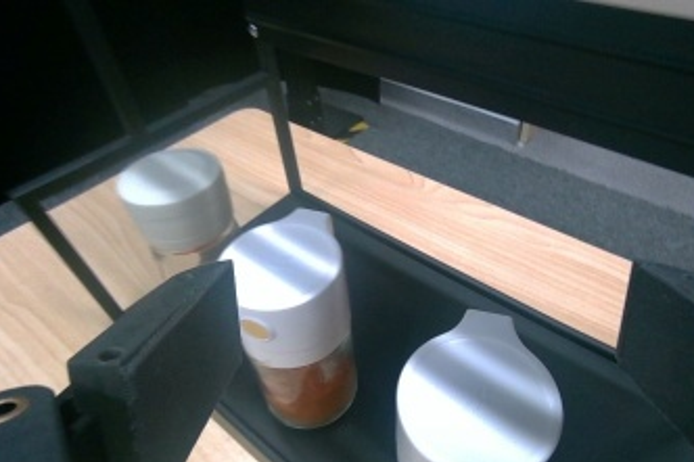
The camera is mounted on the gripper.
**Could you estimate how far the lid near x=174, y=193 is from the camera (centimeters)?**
It's about 24.6 centimeters away.

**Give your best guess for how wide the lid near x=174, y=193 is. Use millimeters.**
The lid near x=174, y=193: about 55 millimeters.

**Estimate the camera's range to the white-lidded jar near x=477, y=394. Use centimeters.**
The camera is 17.3 centimeters from the white-lidded jar near x=477, y=394.

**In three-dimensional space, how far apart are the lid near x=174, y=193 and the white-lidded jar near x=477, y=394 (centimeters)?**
They're about 18.8 centimeters apart.

